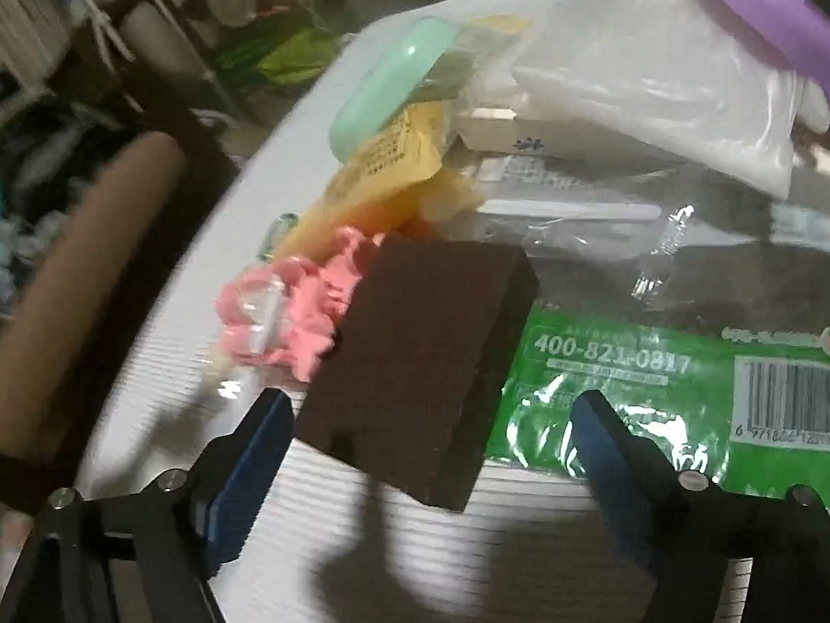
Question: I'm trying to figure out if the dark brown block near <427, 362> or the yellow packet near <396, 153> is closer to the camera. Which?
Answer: The closer one is the dark brown block.

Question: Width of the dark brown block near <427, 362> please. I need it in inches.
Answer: That'd be about 2.7 in.

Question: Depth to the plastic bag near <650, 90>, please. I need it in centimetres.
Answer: I'd say 14.9 cm.

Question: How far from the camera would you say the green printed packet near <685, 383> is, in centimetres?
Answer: Approximately 13.0 cm.

